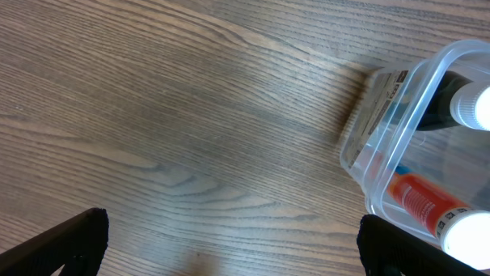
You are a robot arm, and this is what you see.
| the round white cap at (470,99) depth along approach from the jaw tips | 3.1 inches |
| the round white cap at (470,99) left-right relation to gripper | right |
